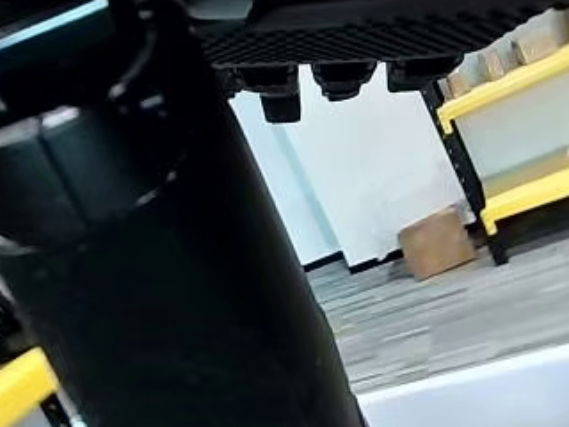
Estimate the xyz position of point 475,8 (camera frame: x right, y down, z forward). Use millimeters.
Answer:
(23, -25, 64)

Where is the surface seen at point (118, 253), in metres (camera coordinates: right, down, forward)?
(-0.018, 0.004, 0.058)

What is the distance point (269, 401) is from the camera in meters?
0.069

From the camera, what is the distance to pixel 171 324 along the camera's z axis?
62mm

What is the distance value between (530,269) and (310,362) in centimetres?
167.2

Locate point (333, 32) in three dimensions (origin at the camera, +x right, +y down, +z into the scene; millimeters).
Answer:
(6, -24, 69)

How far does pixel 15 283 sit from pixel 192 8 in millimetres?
37

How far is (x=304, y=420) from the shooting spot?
0.073 metres

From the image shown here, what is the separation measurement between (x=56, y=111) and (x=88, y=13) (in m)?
0.010

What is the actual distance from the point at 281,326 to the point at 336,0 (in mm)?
39

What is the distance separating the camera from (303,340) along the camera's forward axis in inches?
2.82

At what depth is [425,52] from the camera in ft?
0.261

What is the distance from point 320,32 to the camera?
6.8 centimetres

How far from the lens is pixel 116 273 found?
59 millimetres

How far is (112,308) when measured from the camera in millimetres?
61

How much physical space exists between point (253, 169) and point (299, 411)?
3.2 centimetres

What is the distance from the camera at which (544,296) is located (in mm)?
1405

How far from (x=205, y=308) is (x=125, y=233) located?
1.3 centimetres
